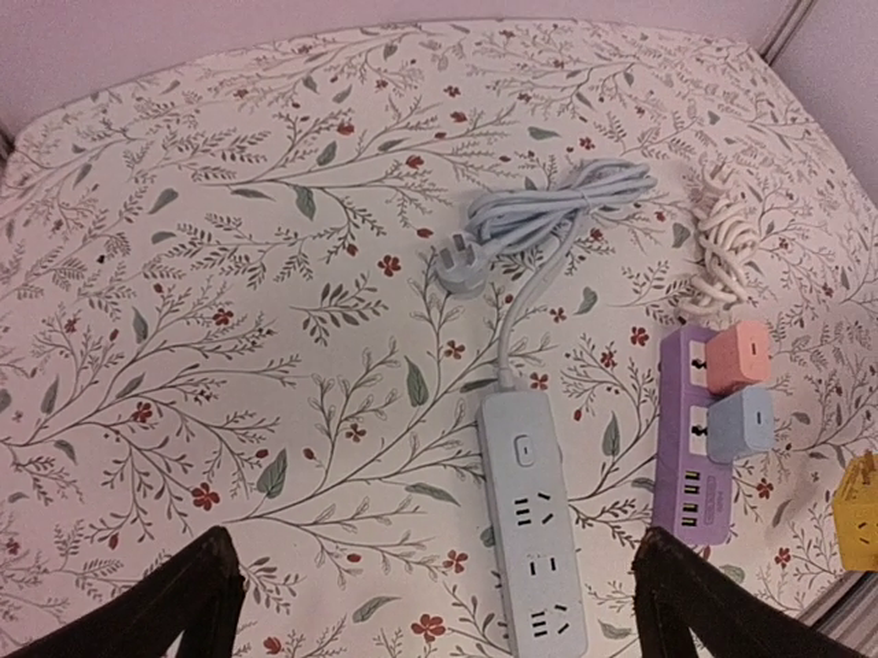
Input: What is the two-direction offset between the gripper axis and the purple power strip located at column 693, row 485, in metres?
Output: Move 0.170 m to the right and 0.123 m down.
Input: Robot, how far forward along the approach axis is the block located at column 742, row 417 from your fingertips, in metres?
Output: 0.135 m ahead.
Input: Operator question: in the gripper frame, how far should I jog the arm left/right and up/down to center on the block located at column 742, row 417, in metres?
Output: To line the gripper up with the block located at column 742, row 417 in its own frame, it should move 0.190 m to the right and 0.069 m down.
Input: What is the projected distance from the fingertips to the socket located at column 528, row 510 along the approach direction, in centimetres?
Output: Close to 12.3 cm.
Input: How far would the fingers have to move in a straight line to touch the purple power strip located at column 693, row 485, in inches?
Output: About 9.8 in straight-line.
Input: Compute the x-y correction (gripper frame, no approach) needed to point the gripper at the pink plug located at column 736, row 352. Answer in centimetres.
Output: The in-plane displacement from the gripper axis to the pink plug located at column 736, row 352 amounts to 19.7 cm to the right and 4.3 cm down.
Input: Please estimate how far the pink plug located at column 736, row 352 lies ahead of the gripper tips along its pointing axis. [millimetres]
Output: It's 170 mm.
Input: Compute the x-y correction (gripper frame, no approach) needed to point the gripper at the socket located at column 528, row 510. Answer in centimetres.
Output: To center the socket located at column 528, row 510 on the tool axis, the gripper moves 5.4 cm to the right and 12.0 cm down.
